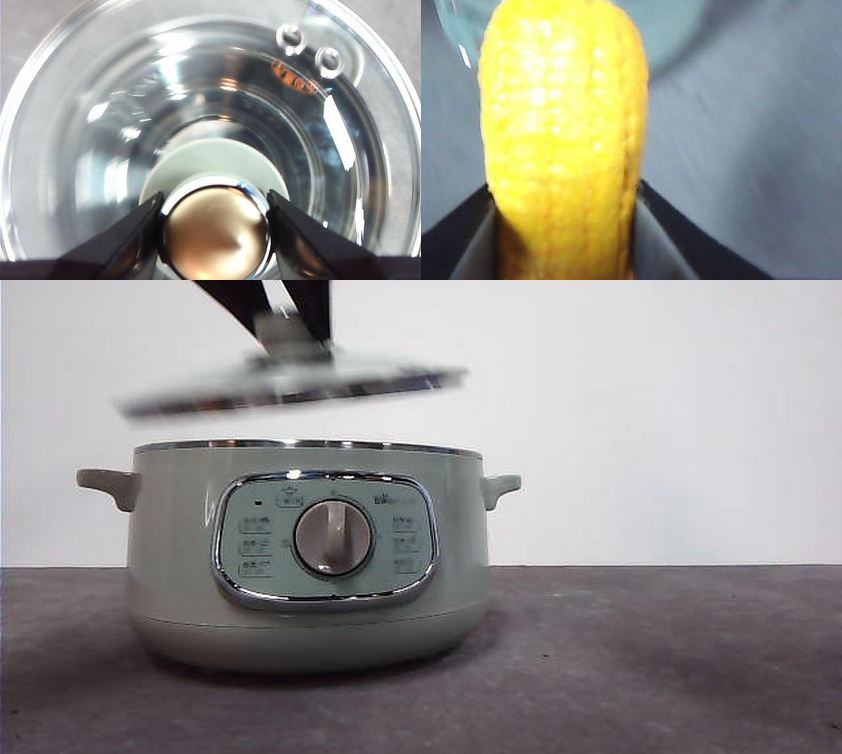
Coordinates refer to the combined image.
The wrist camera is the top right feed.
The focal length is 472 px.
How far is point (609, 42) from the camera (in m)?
0.104
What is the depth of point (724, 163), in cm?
38.1
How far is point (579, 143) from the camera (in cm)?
10.2
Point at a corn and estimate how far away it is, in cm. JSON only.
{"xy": [561, 164], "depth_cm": 10.2}
